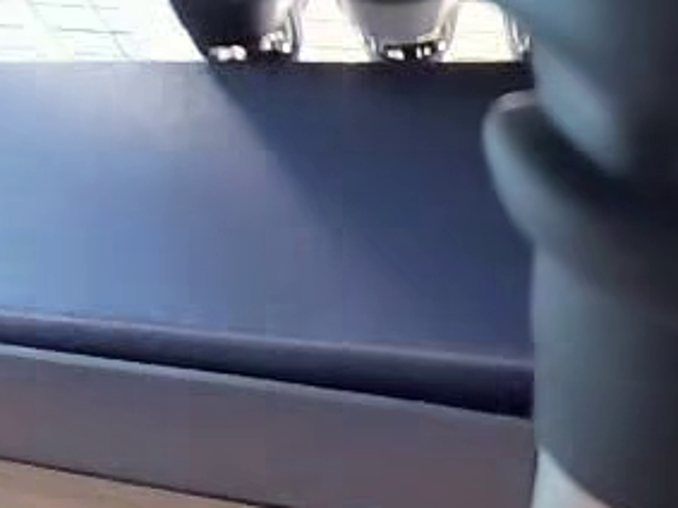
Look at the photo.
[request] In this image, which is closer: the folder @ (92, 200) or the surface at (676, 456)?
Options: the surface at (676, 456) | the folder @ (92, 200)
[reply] the surface at (676, 456)
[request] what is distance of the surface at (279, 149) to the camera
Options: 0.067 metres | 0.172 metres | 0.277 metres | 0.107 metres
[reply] 0.107 metres
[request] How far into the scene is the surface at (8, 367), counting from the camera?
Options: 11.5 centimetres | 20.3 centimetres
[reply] 11.5 centimetres
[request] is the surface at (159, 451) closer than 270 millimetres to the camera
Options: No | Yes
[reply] Yes
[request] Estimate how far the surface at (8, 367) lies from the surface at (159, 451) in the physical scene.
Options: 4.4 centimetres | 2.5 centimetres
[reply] 2.5 centimetres
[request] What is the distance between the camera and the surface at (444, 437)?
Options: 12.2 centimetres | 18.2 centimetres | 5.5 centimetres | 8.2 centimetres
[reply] 8.2 centimetres
